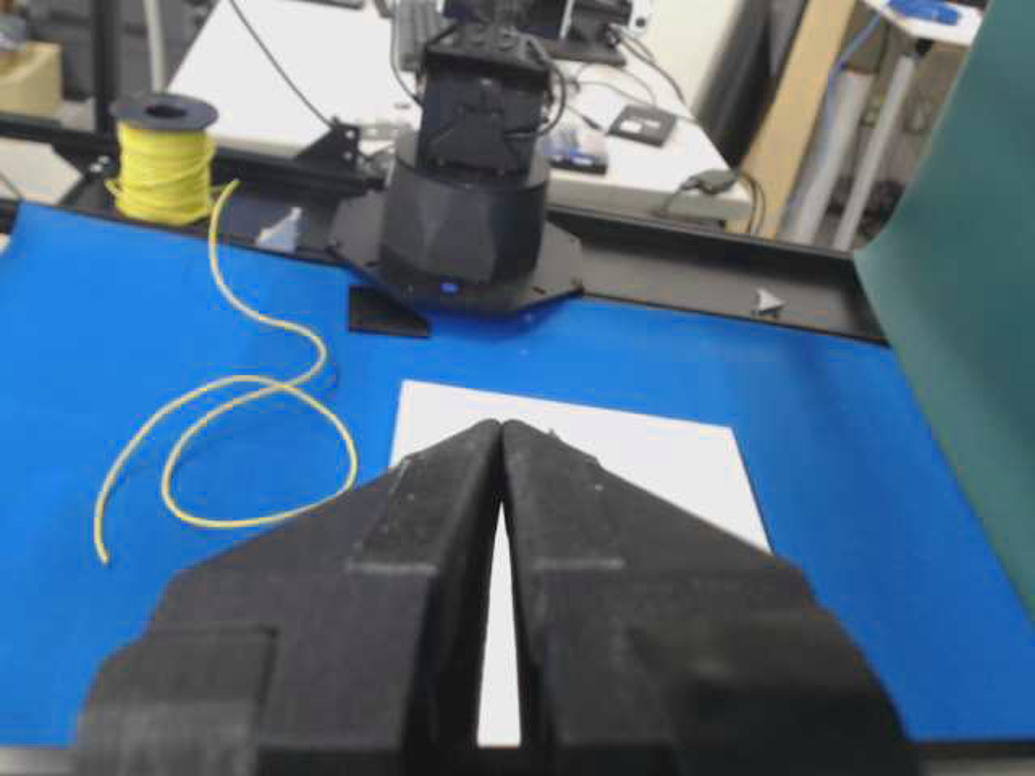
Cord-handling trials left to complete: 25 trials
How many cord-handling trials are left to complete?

There are 25 trials left to complete.

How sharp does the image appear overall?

Somewhat soft and blurry

The yellow spool at (164, 154) — depth, in cm?

Around 78.0 centimeters

How broad is the yellow spool at (164, 154), in cm?

Around 6.8 centimeters

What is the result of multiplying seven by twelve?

Eighty-four

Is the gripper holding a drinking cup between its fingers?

No, the gripper is not holding a drinking cup.

I need the length of the yellow spool at (164, 154). Use cm.

Around 10.2 centimeters

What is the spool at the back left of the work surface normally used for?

Holding wound cord or string

